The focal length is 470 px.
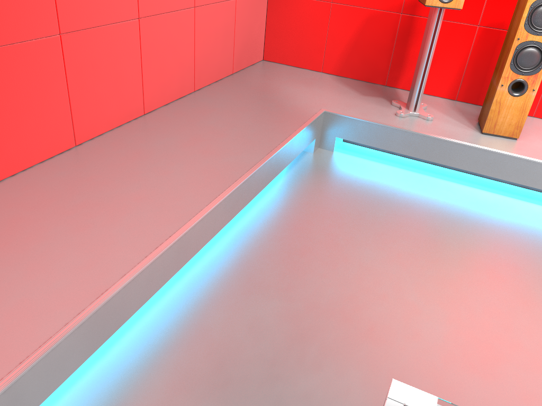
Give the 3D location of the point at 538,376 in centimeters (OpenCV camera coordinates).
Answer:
(90, 58, 157)

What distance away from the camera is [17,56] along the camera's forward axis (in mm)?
1762

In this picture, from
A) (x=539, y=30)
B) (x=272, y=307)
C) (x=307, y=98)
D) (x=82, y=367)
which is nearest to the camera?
(x=82, y=367)

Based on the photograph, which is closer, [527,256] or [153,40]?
[527,256]

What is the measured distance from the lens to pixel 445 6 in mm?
2568

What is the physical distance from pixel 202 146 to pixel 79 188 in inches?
25.3

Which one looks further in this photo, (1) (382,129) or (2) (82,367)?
(1) (382,129)

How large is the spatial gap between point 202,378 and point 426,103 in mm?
2449

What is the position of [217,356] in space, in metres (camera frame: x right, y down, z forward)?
(-0.18, 0.50, 1.53)

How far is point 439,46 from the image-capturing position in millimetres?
3169

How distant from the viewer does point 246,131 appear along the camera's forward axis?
2497mm

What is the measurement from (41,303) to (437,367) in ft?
4.12

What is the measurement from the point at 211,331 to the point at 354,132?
5.49 feet

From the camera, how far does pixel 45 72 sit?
6.24 feet

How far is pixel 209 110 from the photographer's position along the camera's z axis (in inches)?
107

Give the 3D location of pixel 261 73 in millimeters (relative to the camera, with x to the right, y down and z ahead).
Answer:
(-68, -946, 3432)

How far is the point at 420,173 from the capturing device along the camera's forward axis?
281 cm

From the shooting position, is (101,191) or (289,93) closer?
(101,191)

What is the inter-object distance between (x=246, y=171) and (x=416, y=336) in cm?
98

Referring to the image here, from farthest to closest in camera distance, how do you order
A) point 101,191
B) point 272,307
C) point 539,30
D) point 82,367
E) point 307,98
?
point 307,98 → point 539,30 → point 101,191 → point 272,307 → point 82,367

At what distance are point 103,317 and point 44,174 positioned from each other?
0.85 m

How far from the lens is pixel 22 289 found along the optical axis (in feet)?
4.47

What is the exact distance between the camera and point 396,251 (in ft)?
6.92
